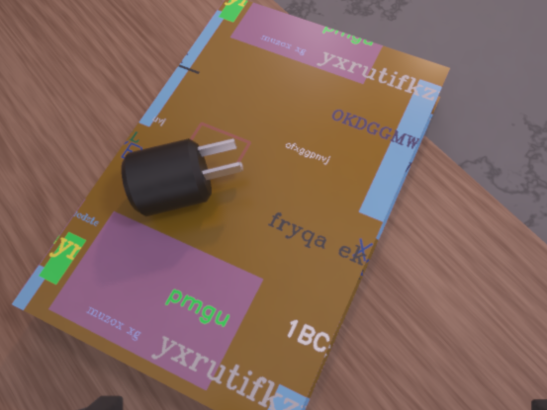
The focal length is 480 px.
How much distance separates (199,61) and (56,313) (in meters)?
0.148

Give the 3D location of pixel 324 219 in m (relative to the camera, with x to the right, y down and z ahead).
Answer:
(0.025, 0.007, 0.227)

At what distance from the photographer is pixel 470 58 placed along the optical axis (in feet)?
0.948

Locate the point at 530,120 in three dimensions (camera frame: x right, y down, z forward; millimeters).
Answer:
(150, -50, 268)

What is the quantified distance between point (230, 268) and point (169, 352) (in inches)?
1.73

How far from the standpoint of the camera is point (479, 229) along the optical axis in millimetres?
243

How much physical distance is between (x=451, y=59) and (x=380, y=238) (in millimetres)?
129

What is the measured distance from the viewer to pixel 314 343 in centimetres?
20.6

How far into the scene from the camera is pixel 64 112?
304 mm

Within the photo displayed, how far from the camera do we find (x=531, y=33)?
0.956ft

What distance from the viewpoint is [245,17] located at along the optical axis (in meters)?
0.282

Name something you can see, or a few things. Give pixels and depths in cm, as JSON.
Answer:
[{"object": "book", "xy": [262, 231], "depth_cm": 22.8}, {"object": "plug", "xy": [172, 175], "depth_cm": 21.4}]

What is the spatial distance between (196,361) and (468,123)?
0.644 ft

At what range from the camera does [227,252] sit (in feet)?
0.743

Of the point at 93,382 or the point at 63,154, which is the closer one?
the point at 93,382

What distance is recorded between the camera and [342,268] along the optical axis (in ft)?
0.711
